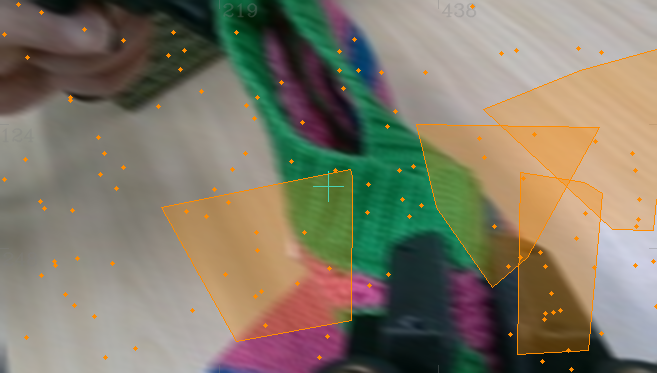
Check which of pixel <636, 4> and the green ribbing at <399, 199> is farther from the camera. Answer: pixel <636, 4>
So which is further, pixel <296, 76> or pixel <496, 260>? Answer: pixel <296, 76>
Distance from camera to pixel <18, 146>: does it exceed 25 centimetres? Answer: yes
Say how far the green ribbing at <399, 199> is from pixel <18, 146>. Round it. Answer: around 37 centimetres
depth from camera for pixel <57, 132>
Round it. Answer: around 42 centimetres
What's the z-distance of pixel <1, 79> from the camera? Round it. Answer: around 26 centimetres
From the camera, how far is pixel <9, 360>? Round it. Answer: around 31 centimetres
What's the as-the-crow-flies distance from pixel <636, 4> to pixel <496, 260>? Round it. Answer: around 27 centimetres
